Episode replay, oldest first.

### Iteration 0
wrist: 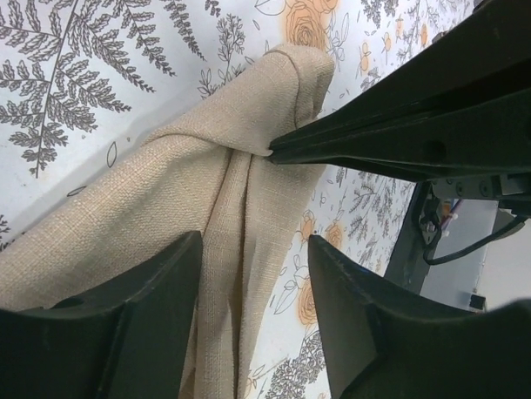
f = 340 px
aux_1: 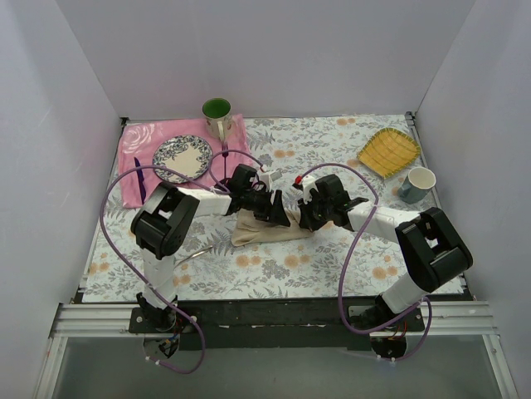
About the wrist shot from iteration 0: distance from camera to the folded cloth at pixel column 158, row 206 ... 13.1 centimeters
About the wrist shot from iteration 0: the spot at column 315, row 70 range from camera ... 16.1 centimeters

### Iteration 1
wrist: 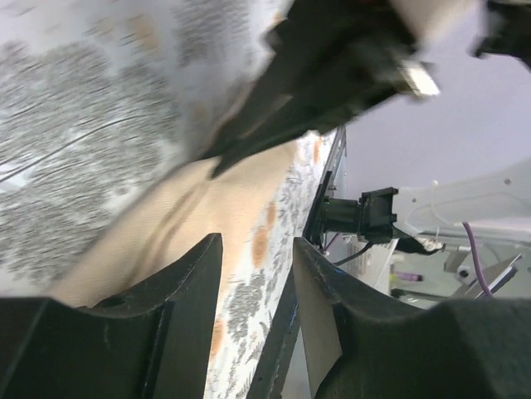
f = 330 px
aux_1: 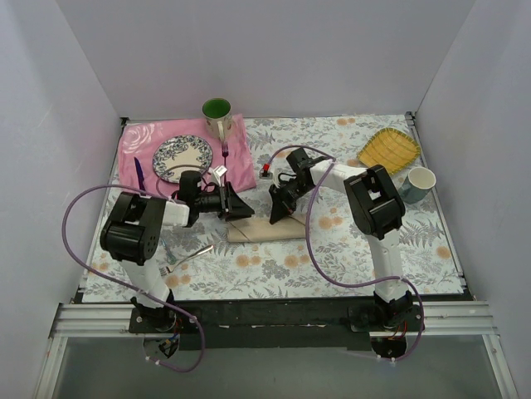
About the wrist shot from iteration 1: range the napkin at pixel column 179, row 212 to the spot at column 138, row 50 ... 8.6 centimeters
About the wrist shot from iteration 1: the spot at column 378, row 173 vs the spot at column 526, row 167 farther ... the spot at column 378, row 173
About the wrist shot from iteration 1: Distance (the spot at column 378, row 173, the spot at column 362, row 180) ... 4.7 centimeters
